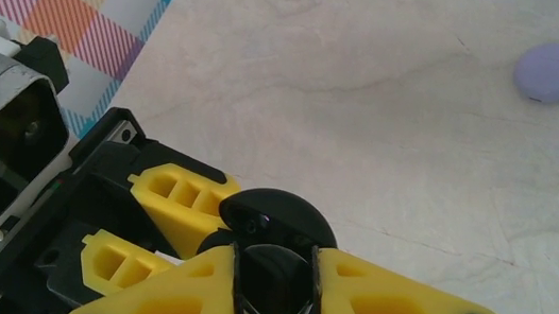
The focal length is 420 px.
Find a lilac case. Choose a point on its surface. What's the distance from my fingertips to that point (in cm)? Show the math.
Where the fingertips would meet: at (276, 272), depth: about 9.3 cm
Lilac case: at (552, 71), depth: about 32.4 cm
Ahead = object depth - fingertip depth = 32.4 - 9.3 = 23.1 cm
Right of the fingertips: about 22.0 cm
Down from the fingertips: about -6.9 cm
Total distance = sqrt(ahead^2 + right^2 + down^2) = sqrt(23.1^2 + 22.0^2 + (-6.9)^2) = 32.6 cm
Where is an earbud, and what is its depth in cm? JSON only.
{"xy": [275, 284], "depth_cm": 8.5}
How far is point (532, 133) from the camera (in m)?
0.33
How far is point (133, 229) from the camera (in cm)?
19.6
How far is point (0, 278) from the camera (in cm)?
14.5
